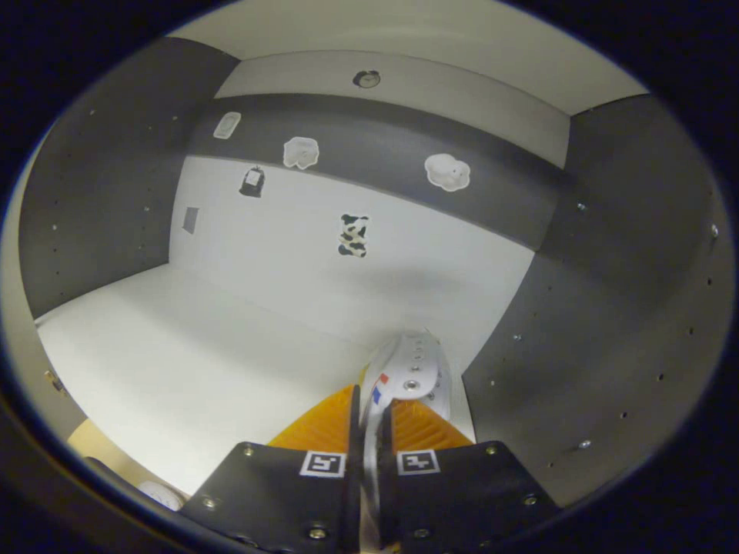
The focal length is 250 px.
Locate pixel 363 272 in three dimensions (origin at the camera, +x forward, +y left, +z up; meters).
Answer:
(0.294, 0.007, 0.006)

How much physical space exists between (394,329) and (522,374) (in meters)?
0.172

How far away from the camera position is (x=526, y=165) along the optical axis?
0.225 metres

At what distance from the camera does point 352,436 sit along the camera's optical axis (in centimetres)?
8.4

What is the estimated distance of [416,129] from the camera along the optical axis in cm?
23.3

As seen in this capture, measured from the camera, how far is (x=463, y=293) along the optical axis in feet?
0.928

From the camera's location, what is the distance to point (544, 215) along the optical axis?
0.778 feet

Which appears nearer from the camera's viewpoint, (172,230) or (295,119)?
(295,119)

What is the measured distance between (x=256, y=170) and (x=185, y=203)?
0.133m

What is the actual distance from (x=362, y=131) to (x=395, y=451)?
317 mm

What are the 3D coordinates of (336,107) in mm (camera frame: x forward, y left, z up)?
(229, 40, 232)

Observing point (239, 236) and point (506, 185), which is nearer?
point (506, 185)

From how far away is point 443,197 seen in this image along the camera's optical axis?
0.255m

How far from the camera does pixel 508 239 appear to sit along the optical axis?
0.255 meters

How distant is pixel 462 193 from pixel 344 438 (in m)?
0.275

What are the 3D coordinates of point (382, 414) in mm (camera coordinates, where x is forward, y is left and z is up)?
(110, -7, -81)

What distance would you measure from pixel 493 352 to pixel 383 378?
192mm

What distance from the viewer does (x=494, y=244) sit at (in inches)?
10.24

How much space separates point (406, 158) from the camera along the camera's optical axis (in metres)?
0.247

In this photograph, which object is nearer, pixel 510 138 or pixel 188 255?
pixel 510 138

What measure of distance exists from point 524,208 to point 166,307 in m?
0.482
